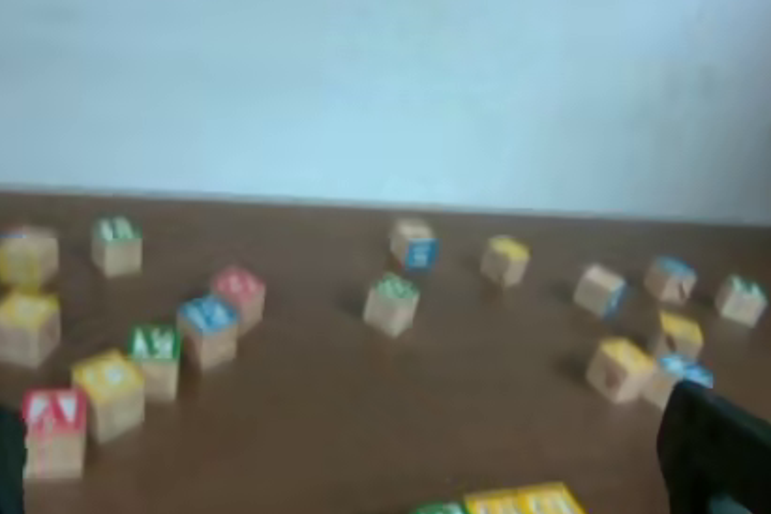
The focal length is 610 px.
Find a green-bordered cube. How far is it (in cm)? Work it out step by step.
Location: (117, 235)
Endpoints: (117, 218), (117, 274)
Size in the image = 274 - 218 = 56 px
Physical size: about 4.5 cm
Distance from the camera = focal length * physical size / size in the image = 610 * 4.5 / 56 = 49.0 cm
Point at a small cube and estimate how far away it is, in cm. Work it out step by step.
Location: (53, 406)
Endpoints: (55, 391), (55, 479)
Size in the image = 479 - 391 = 88 px
Physical size: about 4.3 cm
Distance from the camera = focal length * physical size / size in the image = 610 * 4.3 / 88 = 29.8 cm
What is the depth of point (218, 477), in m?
0.33
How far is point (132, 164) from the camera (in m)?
0.60
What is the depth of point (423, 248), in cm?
57.0
